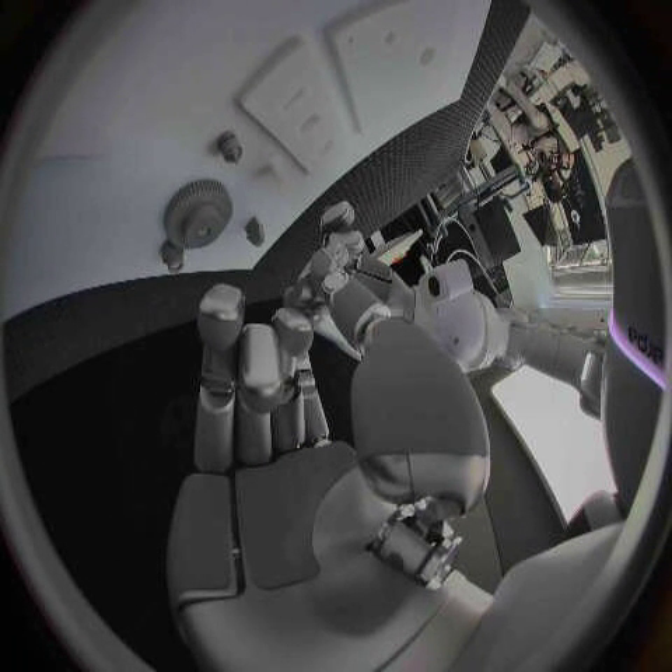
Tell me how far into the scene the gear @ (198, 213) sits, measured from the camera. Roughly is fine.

~112 mm

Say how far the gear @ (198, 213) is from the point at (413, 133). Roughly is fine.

~277 mm

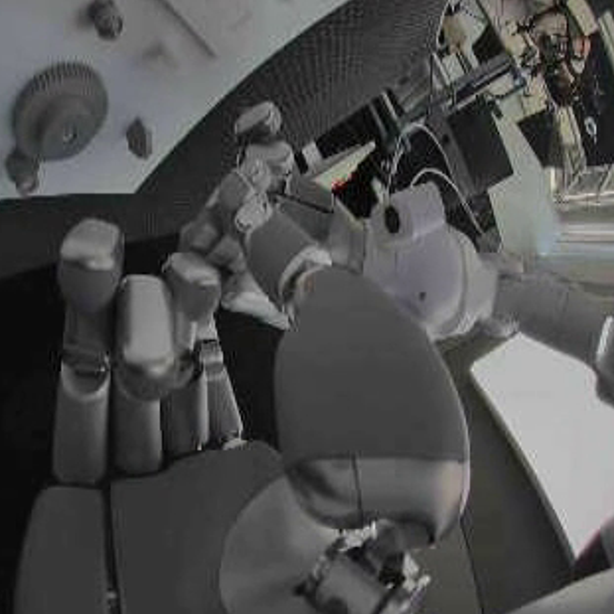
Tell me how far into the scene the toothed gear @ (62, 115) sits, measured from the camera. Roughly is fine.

~83 mm

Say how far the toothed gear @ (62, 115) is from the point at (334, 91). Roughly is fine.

~400 mm

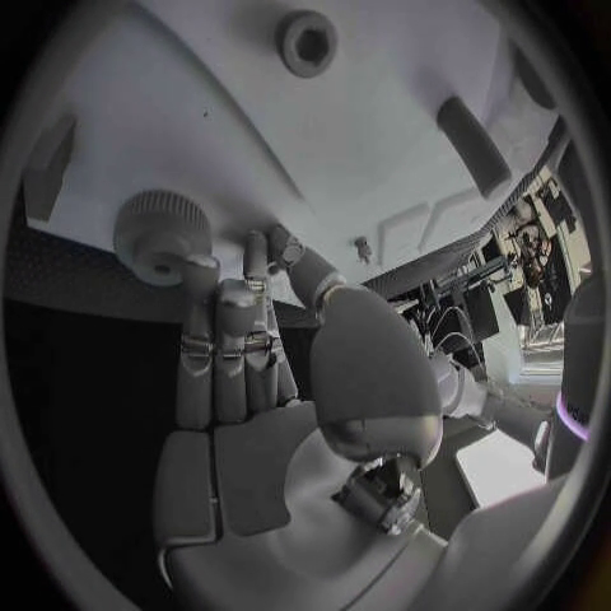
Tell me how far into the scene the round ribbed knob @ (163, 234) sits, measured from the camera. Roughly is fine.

~64 mm

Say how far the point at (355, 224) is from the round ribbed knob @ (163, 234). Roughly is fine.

~137 mm

